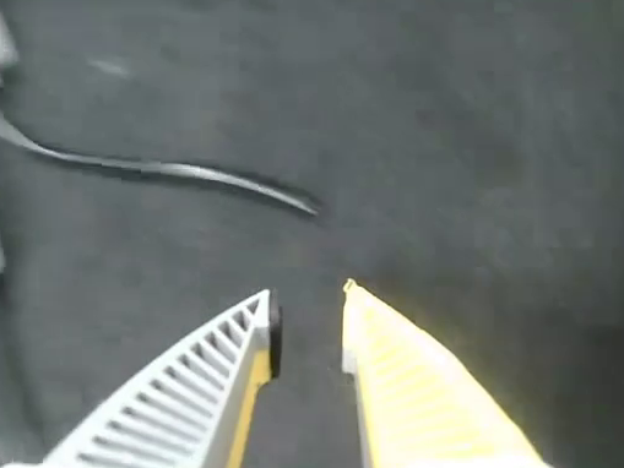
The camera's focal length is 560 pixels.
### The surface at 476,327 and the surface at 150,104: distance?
~13.0 cm

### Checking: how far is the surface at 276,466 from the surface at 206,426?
~8.3 cm

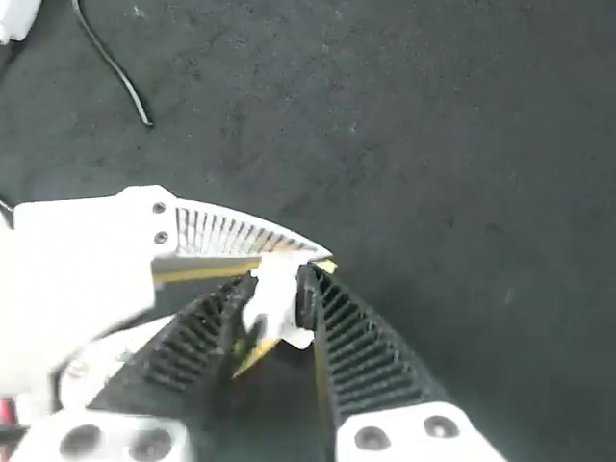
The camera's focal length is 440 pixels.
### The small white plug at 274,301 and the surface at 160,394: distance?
~4.5 cm

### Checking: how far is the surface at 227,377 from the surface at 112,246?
~5.5 cm

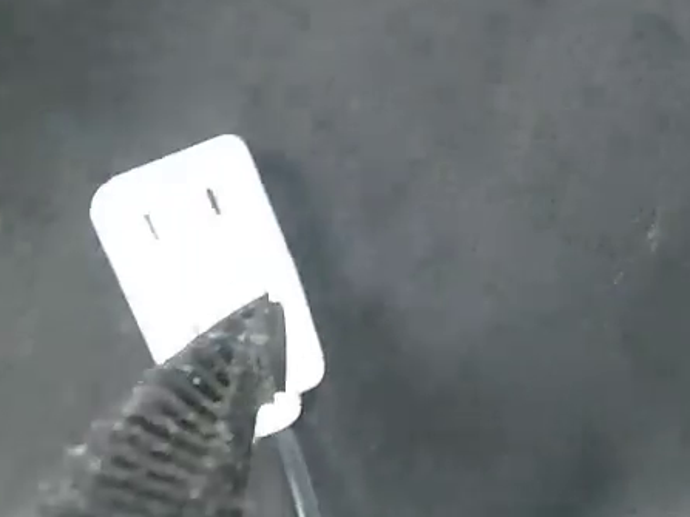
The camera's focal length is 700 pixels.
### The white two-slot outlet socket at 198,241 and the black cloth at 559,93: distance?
~8.7 cm

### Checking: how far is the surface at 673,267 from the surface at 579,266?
~2.4 cm

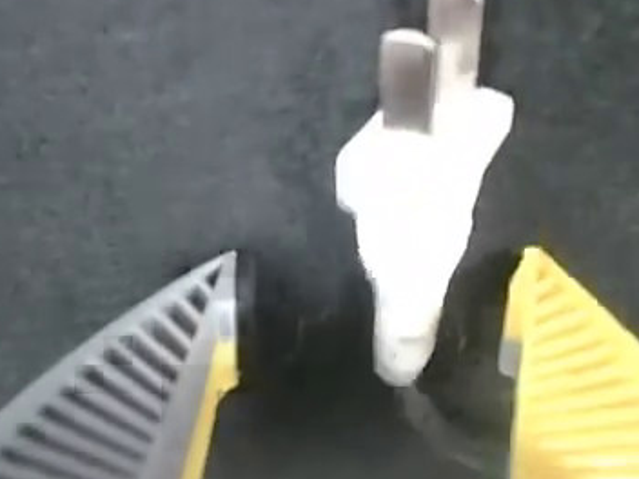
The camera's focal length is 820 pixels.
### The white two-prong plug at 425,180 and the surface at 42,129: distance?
~5.3 cm

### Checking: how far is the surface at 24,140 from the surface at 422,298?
~5.9 cm

